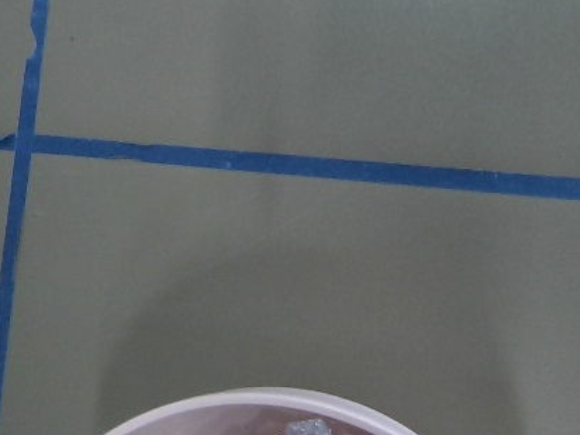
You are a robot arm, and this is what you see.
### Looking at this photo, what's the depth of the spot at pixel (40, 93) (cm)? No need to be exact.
Around 34 centimetres.

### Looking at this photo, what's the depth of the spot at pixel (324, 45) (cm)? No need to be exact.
Around 31 centimetres.

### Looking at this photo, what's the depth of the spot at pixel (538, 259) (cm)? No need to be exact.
Around 30 centimetres.

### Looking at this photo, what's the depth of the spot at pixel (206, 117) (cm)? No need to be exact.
Around 33 centimetres.

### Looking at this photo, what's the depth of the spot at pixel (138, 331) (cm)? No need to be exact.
Around 33 centimetres.

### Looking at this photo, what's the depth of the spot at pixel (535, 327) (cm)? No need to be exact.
Around 30 centimetres.

